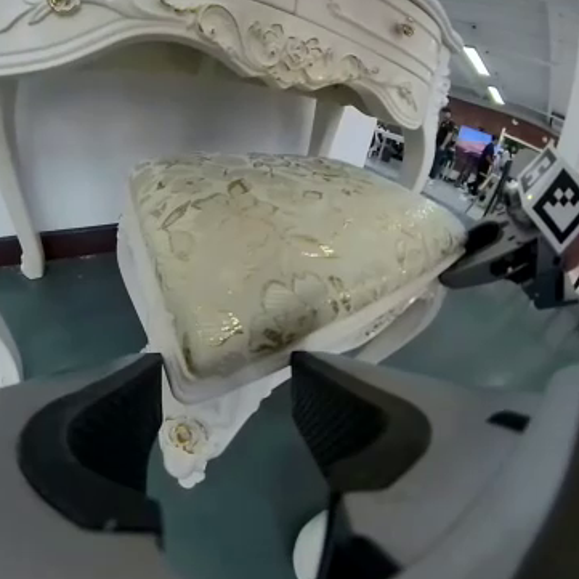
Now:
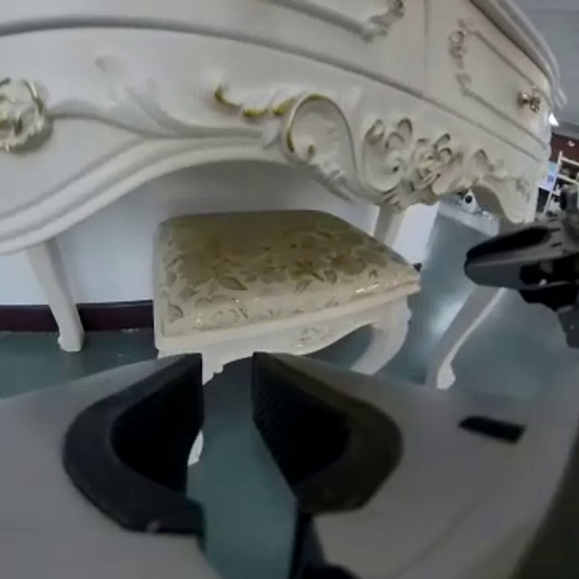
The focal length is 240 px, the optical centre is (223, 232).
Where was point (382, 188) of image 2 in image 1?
[266, 64]
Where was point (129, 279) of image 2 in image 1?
[86, 206]
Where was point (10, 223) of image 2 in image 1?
[47, 52]
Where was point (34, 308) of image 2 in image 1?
[2, 240]
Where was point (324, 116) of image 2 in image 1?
[222, 17]
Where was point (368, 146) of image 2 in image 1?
[252, 37]
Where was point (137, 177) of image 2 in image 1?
[119, 36]
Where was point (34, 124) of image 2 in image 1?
[75, 2]
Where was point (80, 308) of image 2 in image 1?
[43, 236]
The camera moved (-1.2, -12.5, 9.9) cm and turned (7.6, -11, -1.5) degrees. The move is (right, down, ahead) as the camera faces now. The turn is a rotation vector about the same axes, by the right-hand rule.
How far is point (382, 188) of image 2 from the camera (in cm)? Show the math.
Match in image 1: (266, 64)
Lens distortion: too large to triangulate
Depth ≈ 15.1 cm
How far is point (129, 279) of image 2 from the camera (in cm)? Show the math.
Match in image 1: (86, 206)
Lens distortion: too large to triangulate
Depth ≈ 62.4 cm
